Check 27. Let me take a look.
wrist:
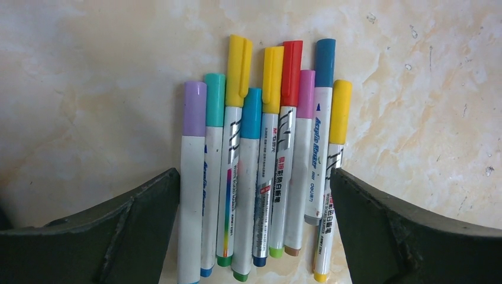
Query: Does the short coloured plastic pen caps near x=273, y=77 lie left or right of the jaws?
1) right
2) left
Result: 1
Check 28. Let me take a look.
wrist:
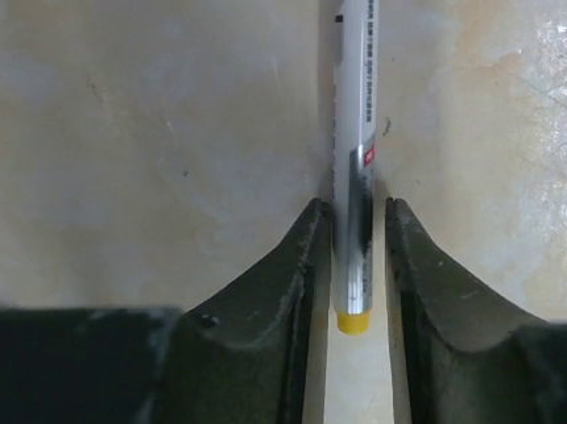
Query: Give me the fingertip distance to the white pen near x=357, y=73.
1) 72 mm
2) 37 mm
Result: 2
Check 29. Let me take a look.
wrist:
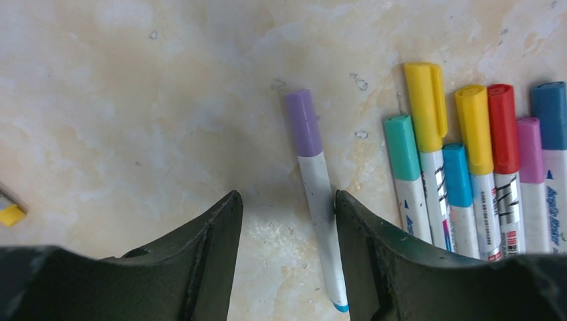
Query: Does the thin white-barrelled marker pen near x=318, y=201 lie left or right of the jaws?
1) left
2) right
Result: 2
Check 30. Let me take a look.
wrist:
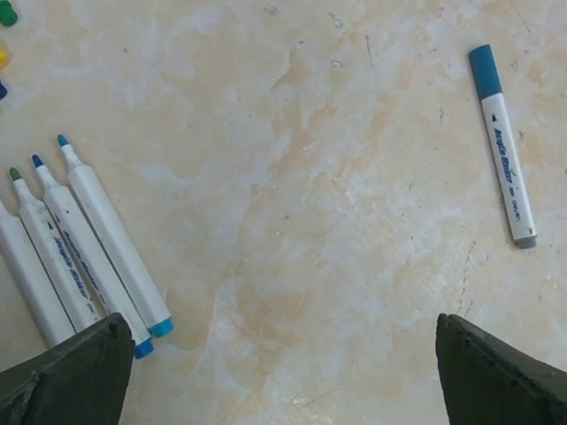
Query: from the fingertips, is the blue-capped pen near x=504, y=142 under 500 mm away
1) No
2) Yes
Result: 2
